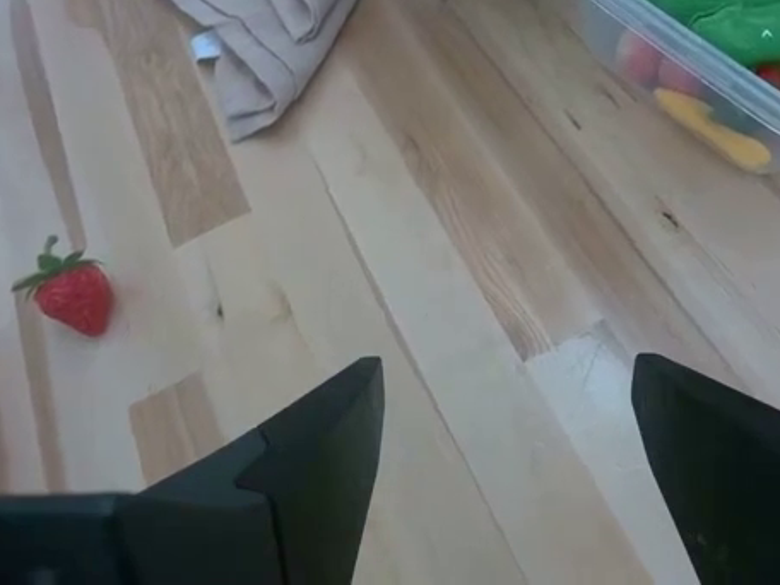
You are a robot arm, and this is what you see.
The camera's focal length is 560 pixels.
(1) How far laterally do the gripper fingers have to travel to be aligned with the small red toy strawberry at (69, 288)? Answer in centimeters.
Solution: 19.9 to the left
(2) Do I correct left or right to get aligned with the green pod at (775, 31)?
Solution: right
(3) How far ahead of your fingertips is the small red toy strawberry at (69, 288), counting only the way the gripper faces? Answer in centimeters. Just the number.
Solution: 15.3
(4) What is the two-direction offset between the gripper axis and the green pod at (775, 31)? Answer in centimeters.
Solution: 14.0 to the right and 7.4 up
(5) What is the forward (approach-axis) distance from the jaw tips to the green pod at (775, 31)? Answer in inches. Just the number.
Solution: 7.5
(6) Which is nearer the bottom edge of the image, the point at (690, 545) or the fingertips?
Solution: the point at (690, 545)
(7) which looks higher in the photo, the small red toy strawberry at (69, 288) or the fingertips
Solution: the small red toy strawberry at (69, 288)
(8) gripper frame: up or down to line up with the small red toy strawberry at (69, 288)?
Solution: down
